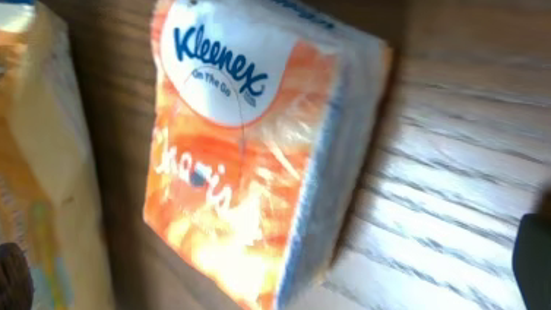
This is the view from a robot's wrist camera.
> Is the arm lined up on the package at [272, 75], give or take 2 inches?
yes
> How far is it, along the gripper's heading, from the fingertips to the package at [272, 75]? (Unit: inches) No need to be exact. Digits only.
1
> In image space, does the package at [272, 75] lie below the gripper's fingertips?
no
